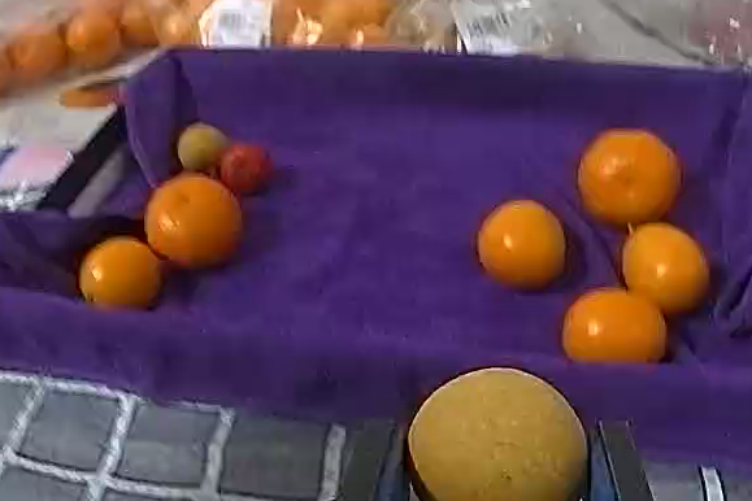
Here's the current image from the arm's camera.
> So between the orange @ 520,240 and the yellow-green fruit @ 498,451, which one is the smaller item in reality?
the yellow-green fruit
> The purple towel @ 353,299 doesn't move. Which way, right or left, does the yellow-green fruit @ 498,451 need to travel in the image to reach it?
left
> So if the purple towel @ 353,299 were to go to where the orange @ 520,240 is, what's that move in the camera's left/right, up/down and forward/back?
right by 0.065 m, then up by 0.023 m, then back by 0.009 m
> Destination is the yellow-green fruit @ 498,451. Moving the orange @ 520,240 there: closer to the camera or farther from the camera?
closer
> Direction in the image for moving the yellow-green fruit @ 498,451 to the orange @ 520,240? Answer up or down.
up
